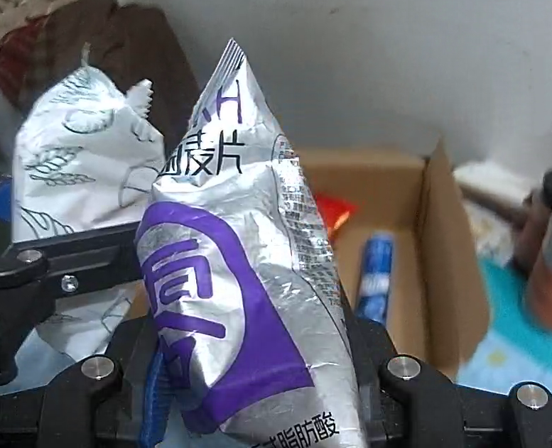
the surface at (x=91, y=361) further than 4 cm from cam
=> Yes
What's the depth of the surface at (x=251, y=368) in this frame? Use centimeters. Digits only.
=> 8.0
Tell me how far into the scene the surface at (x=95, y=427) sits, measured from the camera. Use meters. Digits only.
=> 0.069
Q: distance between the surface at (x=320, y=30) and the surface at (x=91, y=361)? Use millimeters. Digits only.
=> 739
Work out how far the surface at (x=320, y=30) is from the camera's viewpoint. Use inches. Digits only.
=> 28.0
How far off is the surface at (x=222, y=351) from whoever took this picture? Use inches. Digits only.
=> 3.2
